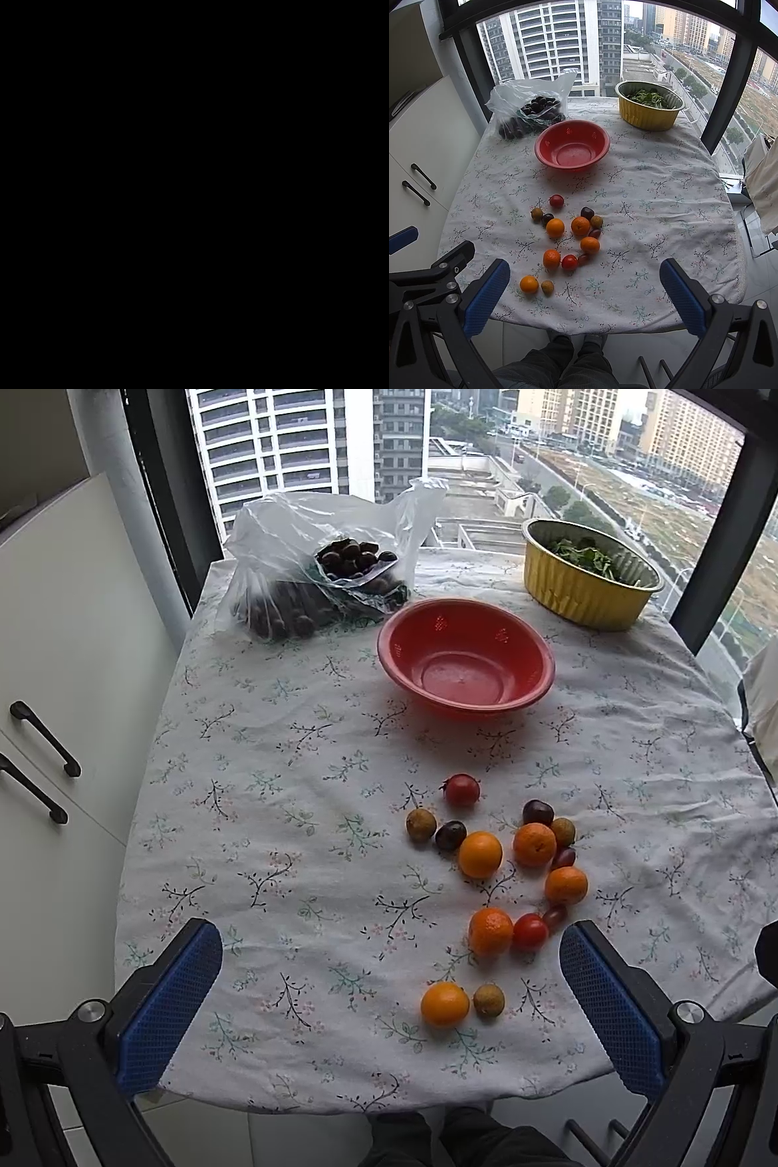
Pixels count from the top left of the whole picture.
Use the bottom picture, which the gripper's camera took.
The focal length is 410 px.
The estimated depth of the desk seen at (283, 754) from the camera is 0.418 meters.
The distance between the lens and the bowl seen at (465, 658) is 0.488 meters.
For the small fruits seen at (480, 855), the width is 0.038 meters.
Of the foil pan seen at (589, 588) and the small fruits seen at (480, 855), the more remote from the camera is the foil pan.
